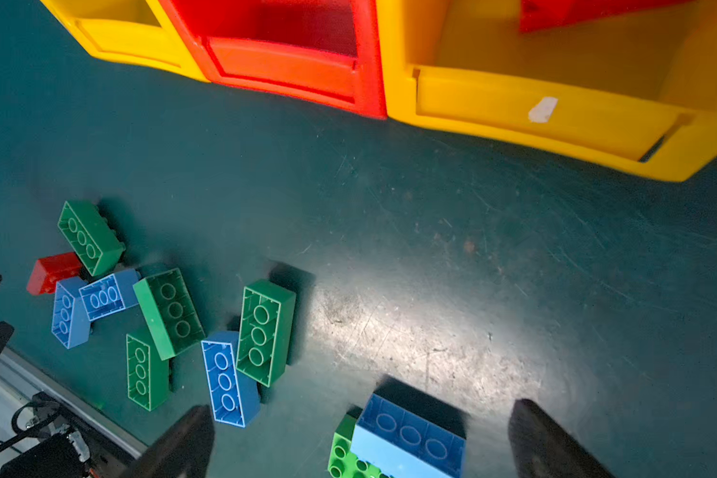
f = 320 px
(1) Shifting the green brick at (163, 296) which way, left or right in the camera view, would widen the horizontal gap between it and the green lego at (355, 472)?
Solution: left
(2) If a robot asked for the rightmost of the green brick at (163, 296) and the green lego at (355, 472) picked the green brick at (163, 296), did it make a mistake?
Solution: yes
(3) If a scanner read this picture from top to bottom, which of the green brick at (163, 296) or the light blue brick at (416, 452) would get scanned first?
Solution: the green brick
